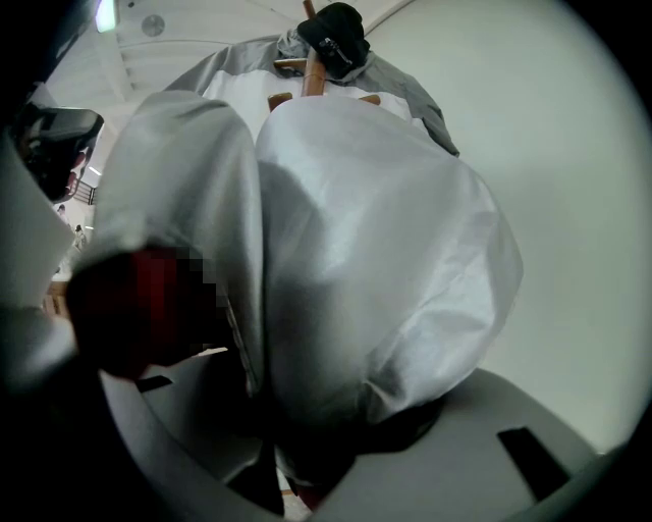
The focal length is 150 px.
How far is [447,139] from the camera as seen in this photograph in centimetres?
17.3

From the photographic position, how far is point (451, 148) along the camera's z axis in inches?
6.85
